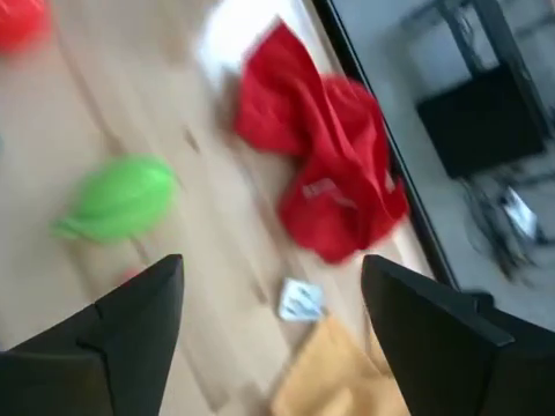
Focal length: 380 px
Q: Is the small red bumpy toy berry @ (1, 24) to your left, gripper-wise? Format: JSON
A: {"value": true}
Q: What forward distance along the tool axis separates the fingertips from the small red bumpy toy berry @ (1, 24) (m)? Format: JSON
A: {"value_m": 0.152}
